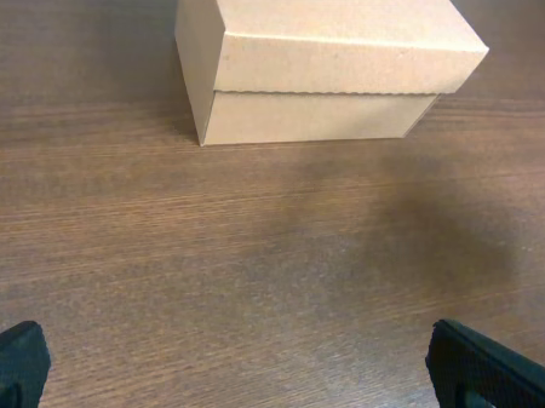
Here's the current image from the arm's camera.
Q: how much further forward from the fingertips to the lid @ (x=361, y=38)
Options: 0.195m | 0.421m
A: 0.195m
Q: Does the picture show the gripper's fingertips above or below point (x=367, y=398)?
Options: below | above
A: above
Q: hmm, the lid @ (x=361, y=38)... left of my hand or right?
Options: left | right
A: right
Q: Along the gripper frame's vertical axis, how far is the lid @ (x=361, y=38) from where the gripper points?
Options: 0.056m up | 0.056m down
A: 0.056m up
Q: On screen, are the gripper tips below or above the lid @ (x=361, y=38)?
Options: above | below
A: below
